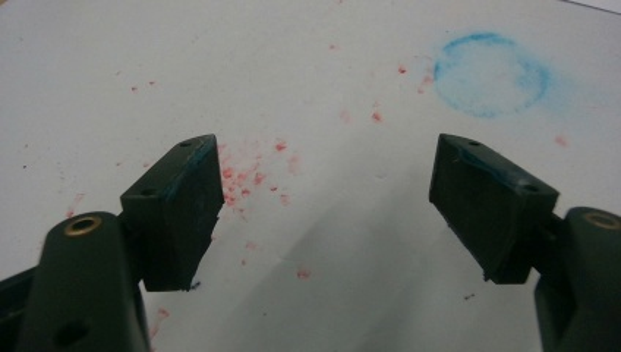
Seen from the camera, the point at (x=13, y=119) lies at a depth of twenty centimetres.
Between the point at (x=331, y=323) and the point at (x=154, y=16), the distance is twenty-three centimetres.
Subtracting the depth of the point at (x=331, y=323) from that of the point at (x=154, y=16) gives eleven centimetres.
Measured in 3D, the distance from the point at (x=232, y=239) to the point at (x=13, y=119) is eighteen centimetres.
